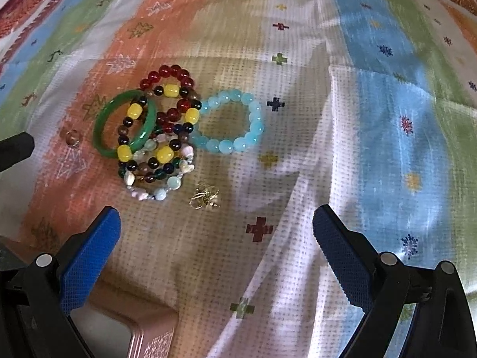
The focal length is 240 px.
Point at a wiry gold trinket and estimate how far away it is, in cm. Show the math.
Position in the image: (204, 197)
Endpoints: (192, 196), (218, 196)
Size in pixels = 218 - 192 = 26 px
Real size ≈ 2.1 cm
Depth = focal length * real size / size in pixels = 240 * 2.1 / 26 = 19.4 cm
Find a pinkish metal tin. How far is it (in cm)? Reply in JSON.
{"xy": [139, 339], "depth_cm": 8.3}
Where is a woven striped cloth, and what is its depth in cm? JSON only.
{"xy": [370, 131], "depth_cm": 18.9}
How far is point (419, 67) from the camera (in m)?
0.220
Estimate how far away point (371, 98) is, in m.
0.202
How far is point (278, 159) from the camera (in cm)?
19.1
